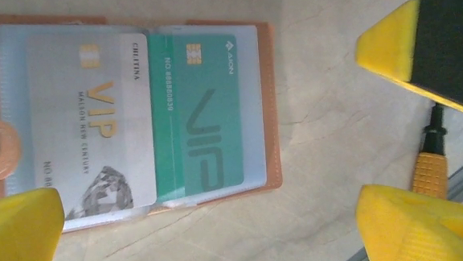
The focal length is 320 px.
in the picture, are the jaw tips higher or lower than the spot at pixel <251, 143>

lower

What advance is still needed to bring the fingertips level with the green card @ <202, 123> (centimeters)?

about 7.7 centimeters

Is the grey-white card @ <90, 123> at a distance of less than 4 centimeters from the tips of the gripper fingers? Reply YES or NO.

NO

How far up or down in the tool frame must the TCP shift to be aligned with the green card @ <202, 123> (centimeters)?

down by 2.2 centimeters

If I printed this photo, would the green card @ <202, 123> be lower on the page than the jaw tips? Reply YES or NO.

NO

